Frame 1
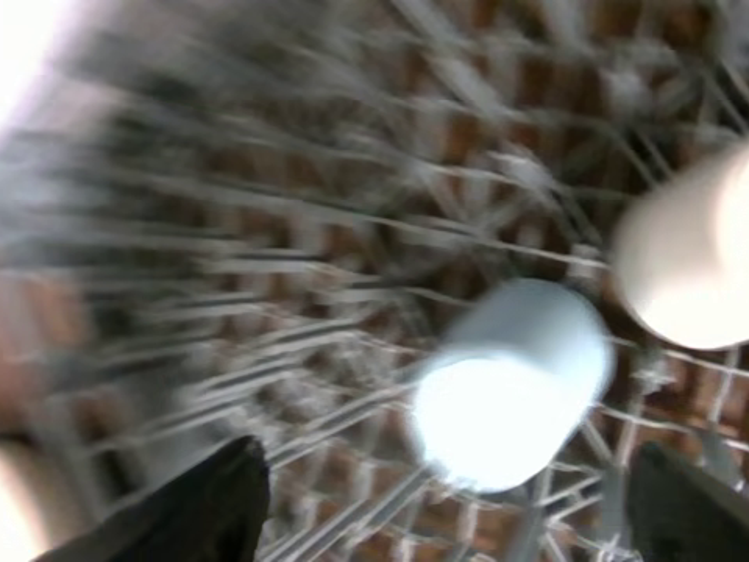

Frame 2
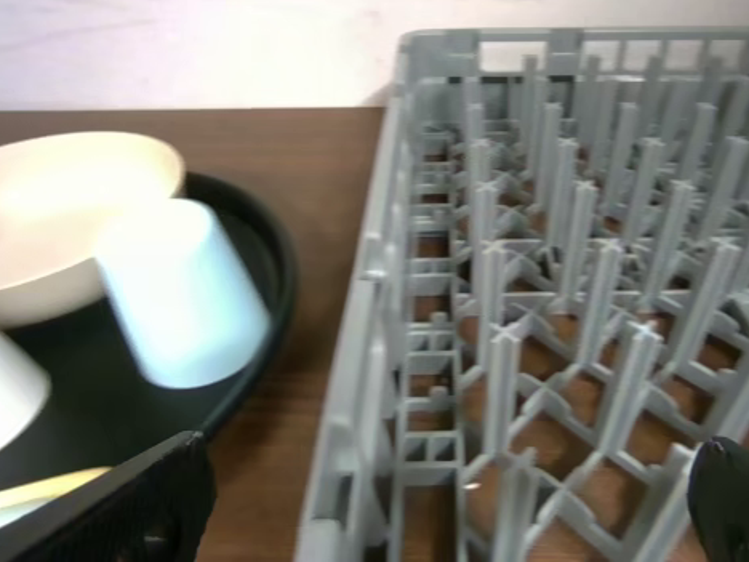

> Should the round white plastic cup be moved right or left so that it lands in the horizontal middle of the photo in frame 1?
Left
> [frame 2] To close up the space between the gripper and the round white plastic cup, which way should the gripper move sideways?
Left
